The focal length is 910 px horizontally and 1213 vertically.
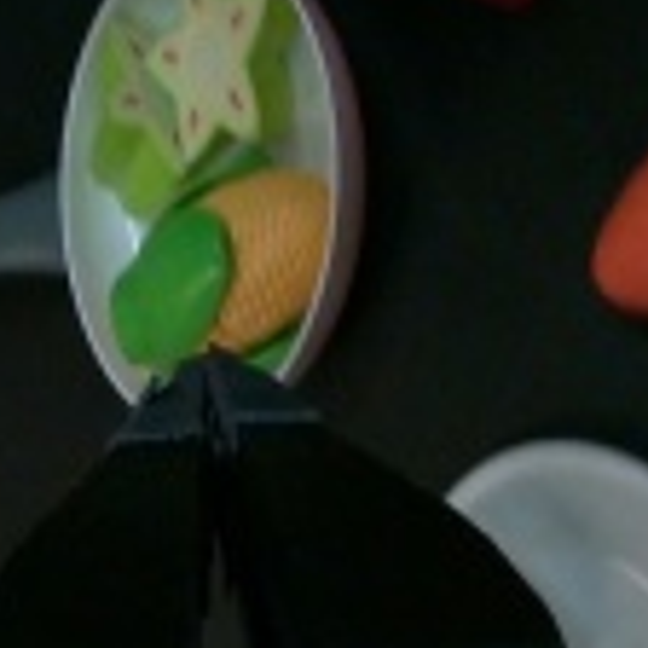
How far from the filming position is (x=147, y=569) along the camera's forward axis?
8.5 centimetres

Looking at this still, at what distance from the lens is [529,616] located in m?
0.080

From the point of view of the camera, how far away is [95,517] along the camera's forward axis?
0.304 ft

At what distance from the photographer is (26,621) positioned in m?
0.076

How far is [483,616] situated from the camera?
0.262ft

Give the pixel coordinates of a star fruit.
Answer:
(95,135)
